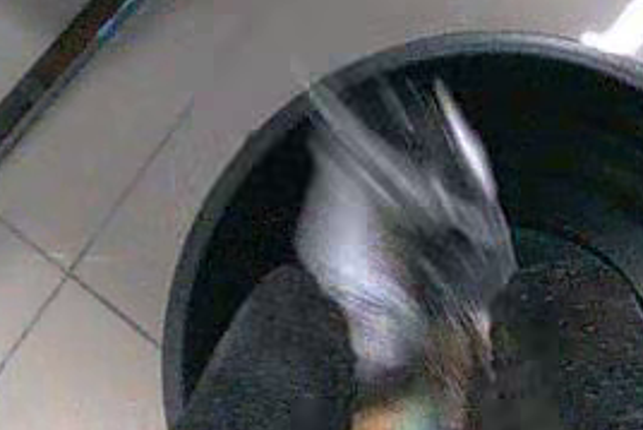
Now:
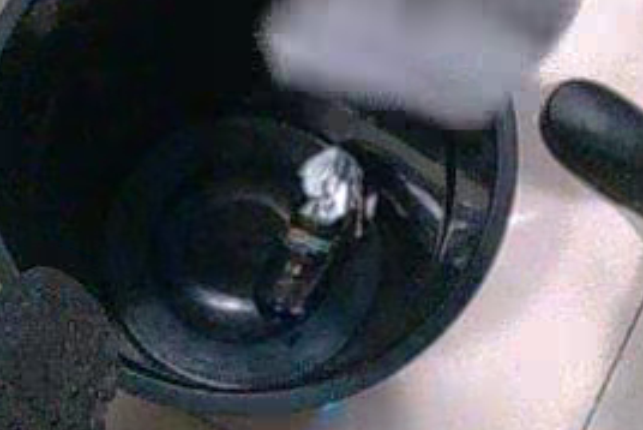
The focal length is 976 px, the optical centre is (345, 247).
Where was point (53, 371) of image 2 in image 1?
on the gripper
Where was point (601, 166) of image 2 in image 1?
out of view
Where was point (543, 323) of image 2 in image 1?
out of view
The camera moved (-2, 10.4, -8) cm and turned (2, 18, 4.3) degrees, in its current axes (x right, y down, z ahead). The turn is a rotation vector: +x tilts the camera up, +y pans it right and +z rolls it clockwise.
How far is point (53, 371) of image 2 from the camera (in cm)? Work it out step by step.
Same point in image 1: it moves with the camera, so can't triangulate
Estimated depth: about 8.7 cm
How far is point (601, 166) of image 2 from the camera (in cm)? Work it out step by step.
Same point in image 1: out of view, so can't triangulate
Estimated depth: about 72.1 cm
